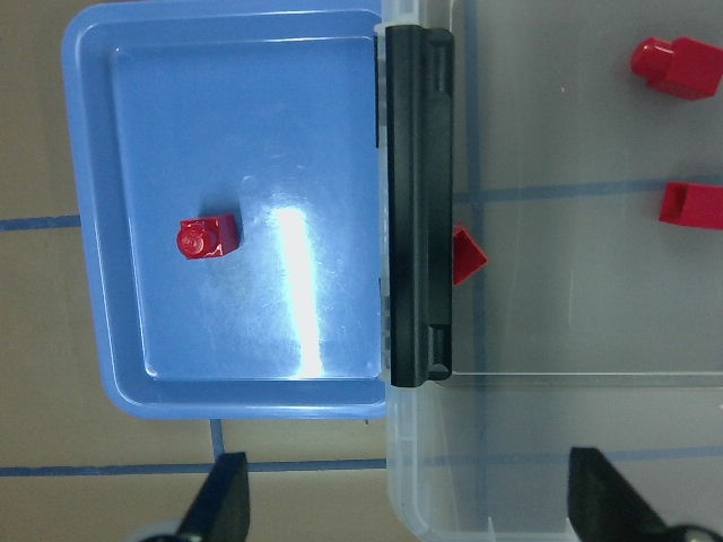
In this image, the depth of point (211, 209) is roughly 43cm.
Along the camera's viewing axis, point (33, 442) is 49cm out.
A straight line from point (139, 414) to point (338, 437) would be 17cm long.
The camera's distance to point (338, 437) comes out to 47cm.
Between point (207, 281) and point (452, 42), the nearer to the camera turns out to be point (452, 42).
